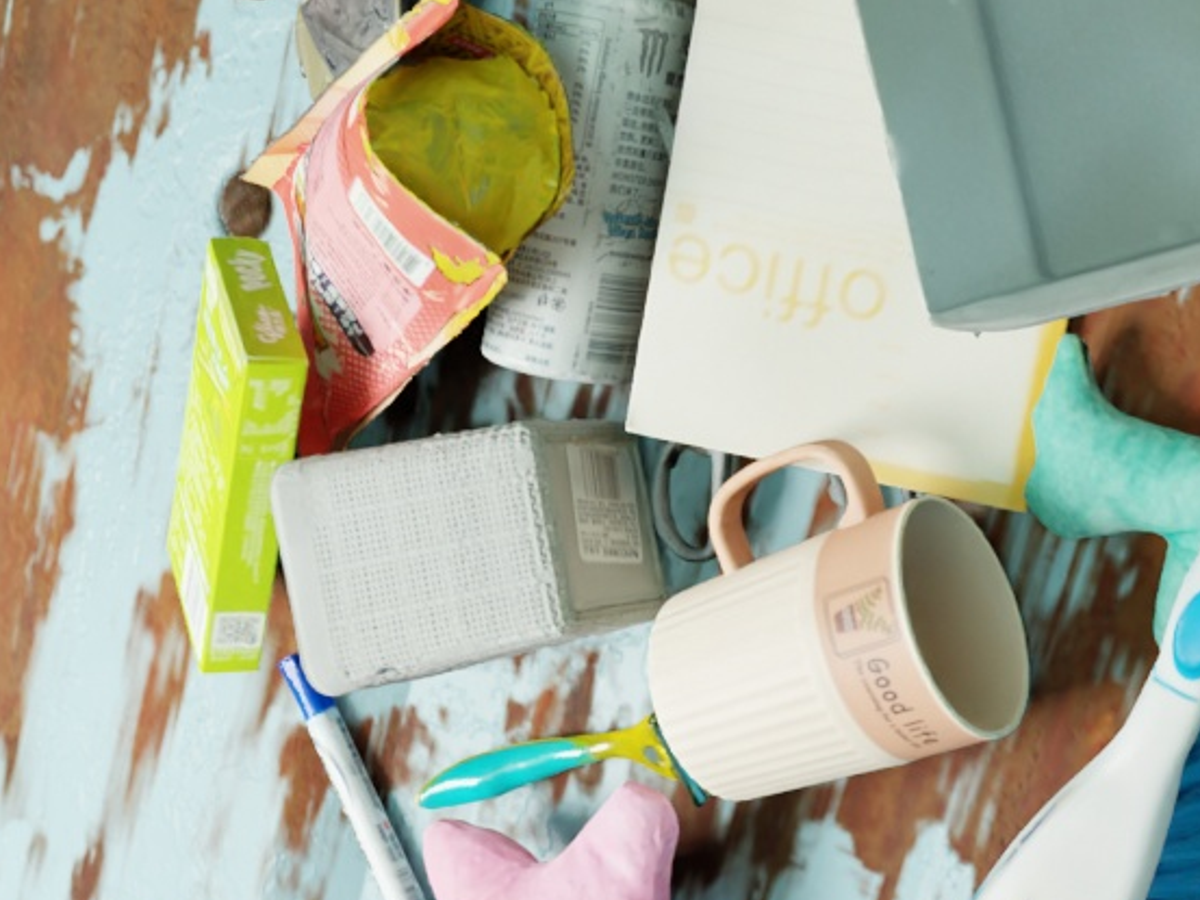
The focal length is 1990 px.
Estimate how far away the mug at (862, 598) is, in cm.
68.0
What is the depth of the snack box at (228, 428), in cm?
78.9
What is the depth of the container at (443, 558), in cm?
74.7
